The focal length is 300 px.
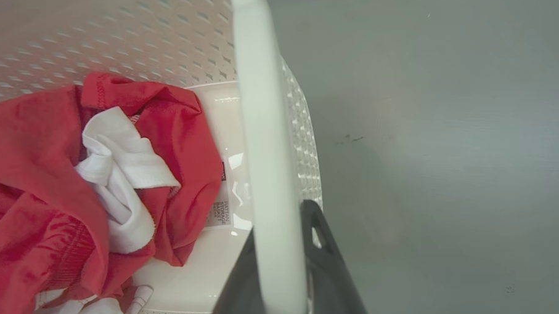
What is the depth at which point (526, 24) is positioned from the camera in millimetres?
306

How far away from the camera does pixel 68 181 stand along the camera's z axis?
0.641 ft

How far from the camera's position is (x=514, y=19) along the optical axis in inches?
12.15

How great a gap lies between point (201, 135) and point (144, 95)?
0.156 feet

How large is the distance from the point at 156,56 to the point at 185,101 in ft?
0.12

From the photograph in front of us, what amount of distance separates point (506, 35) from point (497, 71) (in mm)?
38

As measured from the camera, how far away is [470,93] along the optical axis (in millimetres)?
317

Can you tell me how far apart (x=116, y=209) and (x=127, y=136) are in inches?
2.05

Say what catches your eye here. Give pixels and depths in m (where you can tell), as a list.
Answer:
- laundry basket (63,30)
- white cloth (118,189): 0.199 m
- red garment (1,221)

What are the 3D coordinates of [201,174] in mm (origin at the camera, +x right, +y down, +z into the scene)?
(-62, 14, 247)

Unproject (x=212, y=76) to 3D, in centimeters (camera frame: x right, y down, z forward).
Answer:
(-4.9, -6.0, 24.5)

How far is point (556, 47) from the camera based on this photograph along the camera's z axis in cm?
29.8

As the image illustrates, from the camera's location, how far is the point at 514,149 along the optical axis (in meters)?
0.30

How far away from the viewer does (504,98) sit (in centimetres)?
30.7

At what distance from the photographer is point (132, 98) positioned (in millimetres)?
237
